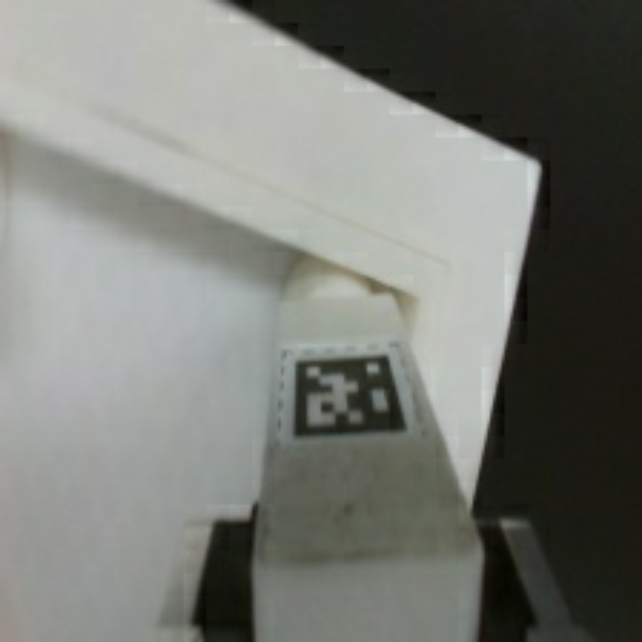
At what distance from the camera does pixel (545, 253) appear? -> Roughly 6.2 inches from the viewpoint.
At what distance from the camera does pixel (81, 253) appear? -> Roughly 5.6 inches from the viewpoint.
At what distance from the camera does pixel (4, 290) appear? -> Roughly 5.6 inches from the viewpoint.
